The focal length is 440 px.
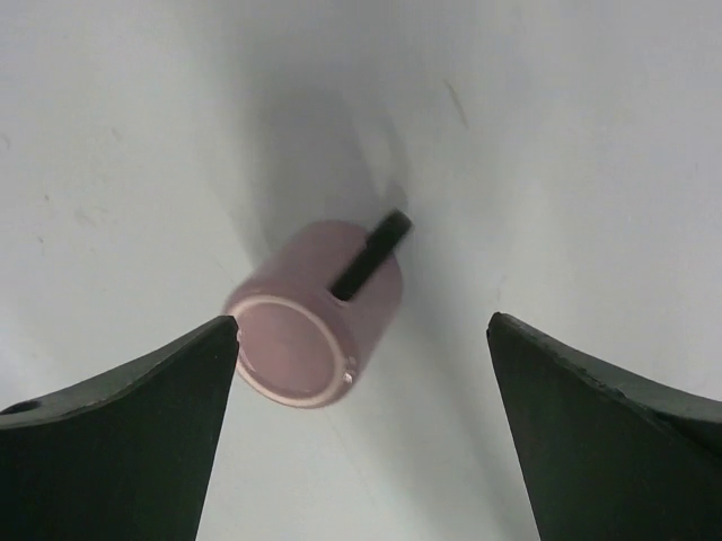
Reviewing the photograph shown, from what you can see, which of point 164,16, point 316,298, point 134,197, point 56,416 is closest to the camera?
point 56,416

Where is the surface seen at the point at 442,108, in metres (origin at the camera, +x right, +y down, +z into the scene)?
(0.042, -0.091, 0.242)

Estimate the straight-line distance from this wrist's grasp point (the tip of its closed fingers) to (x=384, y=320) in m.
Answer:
0.118

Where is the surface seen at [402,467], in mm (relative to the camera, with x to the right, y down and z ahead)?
(30, 162, 366)

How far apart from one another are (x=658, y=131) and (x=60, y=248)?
0.442 meters

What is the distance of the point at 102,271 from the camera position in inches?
14.68

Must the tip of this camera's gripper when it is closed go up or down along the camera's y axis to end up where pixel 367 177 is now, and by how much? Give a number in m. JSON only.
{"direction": "up", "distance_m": 0.076}

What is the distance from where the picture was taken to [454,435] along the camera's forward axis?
1.104 ft

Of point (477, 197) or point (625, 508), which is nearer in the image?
point (625, 508)

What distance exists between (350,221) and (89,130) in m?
0.205

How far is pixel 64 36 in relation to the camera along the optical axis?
29.1 cm

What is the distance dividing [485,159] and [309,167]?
108mm

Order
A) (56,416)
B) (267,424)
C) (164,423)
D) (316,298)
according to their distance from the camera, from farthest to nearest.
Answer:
(267,424) > (316,298) > (164,423) > (56,416)

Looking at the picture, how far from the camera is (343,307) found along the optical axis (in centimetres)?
22.2

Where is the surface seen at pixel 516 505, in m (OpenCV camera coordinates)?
(0.120, 0.185, 0.349)

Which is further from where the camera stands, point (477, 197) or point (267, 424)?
point (267, 424)

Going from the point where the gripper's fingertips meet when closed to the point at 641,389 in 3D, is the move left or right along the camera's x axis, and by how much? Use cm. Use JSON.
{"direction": "right", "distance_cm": 5.2}

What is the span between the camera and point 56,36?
0.292 m

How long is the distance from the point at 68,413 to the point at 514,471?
1.102 feet

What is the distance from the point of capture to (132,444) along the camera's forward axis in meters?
0.082

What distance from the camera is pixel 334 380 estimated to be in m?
0.230

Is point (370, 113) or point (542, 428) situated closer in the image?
point (542, 428)

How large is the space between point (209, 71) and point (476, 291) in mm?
217

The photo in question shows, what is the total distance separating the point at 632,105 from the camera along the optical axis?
21.6 centimetres

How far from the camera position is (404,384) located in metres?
0.330

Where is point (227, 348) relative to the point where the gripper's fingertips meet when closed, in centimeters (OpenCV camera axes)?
(-4.2, 0.7, -1.3)

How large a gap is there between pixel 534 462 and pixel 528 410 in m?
0.013
